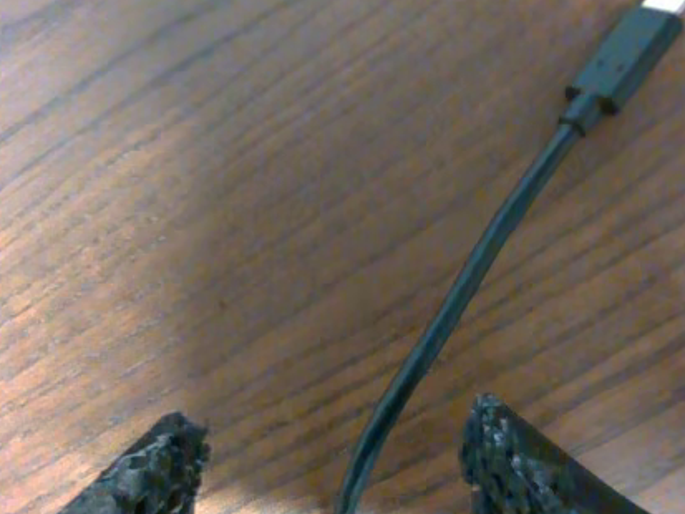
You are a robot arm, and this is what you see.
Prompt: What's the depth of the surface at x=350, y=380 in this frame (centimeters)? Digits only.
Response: 12.0

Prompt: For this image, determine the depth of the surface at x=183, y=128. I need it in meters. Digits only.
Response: 0.135

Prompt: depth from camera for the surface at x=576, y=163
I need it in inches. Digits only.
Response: 4.7

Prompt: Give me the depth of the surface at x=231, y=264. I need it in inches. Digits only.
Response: 5.1

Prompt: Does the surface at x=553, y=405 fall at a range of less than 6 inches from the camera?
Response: yes

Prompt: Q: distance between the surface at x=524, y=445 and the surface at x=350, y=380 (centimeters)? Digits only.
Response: 4.9

